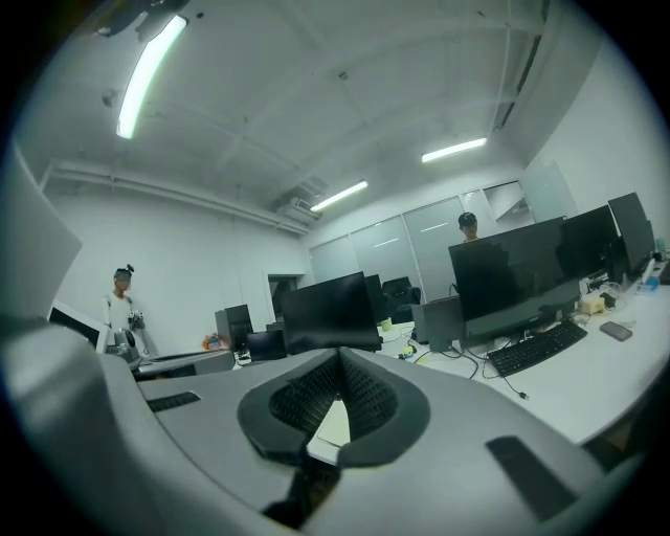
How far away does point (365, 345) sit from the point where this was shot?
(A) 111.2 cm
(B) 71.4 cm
B
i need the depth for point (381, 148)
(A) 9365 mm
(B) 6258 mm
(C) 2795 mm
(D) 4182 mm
C
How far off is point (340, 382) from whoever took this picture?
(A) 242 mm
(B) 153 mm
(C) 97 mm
C
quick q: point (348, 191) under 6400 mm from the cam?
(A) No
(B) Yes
B
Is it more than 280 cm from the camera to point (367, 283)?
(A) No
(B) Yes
A
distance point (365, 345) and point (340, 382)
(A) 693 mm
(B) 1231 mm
A
